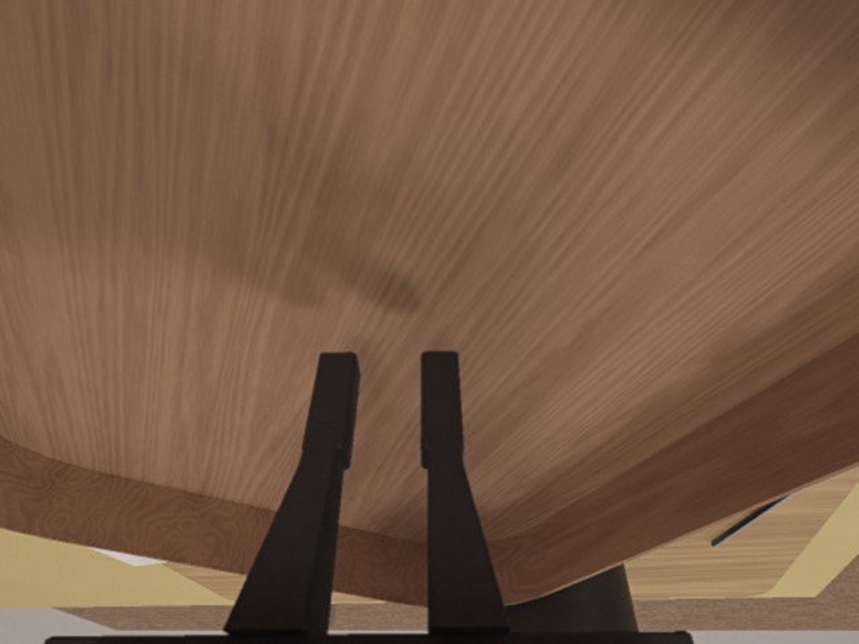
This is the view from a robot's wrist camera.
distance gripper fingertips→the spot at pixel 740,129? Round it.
approx. 9 centimeters
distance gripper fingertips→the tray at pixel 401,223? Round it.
approx. 3 centimeters
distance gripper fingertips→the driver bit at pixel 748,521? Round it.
approx. 19 centimeters
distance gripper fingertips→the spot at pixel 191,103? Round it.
approx. 7 centimeters
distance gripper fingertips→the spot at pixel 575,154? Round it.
approx. 6 centimeters
